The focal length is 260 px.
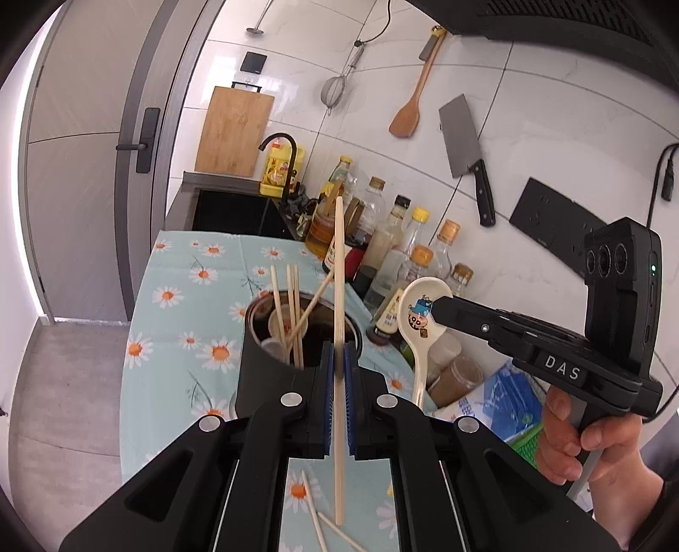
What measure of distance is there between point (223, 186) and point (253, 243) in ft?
1.58

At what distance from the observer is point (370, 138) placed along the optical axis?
0.69 meters

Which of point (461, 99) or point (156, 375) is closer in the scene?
point (156, 375)

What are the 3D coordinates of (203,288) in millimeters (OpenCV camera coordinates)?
(-262, 8, 449)

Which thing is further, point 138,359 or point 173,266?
point 173,266

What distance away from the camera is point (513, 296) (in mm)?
359

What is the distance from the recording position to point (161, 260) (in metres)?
0.46

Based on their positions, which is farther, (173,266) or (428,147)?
(428,147)

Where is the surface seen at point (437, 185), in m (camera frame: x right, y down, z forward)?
(0.202, -0.207, 0.496)

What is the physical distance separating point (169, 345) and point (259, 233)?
2.782 feet

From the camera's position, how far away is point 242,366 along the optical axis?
218 mm

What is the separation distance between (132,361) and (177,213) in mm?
540

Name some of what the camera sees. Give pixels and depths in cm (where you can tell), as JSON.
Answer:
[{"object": "black holder", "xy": [272, 365], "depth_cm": 18.5}, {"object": "daisy-print worktop", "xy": [183, 297], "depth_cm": 40.6}, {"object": "chopstick", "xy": [338, 297]}, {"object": "white cartoon-printed spoon", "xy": [418, 319], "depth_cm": 17.2}]

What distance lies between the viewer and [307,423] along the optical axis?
73 millimetres

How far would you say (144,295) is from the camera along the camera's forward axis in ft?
1.20

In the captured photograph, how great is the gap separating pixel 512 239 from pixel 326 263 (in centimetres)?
42.9

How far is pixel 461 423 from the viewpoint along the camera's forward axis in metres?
0.07

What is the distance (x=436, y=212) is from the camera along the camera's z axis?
503 millimetres
